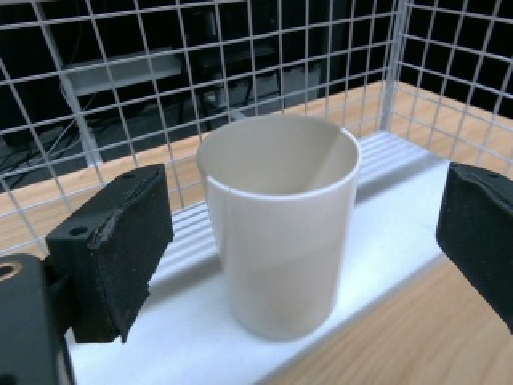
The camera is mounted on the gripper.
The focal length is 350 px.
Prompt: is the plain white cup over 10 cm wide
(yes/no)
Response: No

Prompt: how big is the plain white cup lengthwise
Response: 11.4 cm

